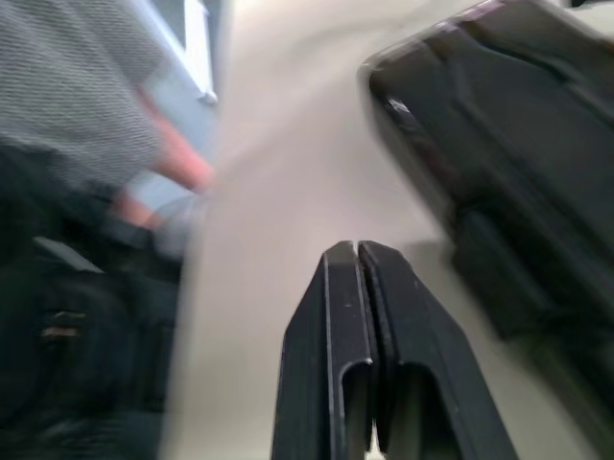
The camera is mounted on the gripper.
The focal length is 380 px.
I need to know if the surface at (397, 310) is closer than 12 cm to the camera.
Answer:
yes
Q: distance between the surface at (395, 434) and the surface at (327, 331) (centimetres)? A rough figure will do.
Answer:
2 cm
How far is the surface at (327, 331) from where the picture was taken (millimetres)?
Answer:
62 mm
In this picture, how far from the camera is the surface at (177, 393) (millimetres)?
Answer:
136 mm
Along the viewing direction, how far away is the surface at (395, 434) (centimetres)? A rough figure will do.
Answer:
6 cm
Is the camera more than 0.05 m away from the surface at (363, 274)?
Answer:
yes
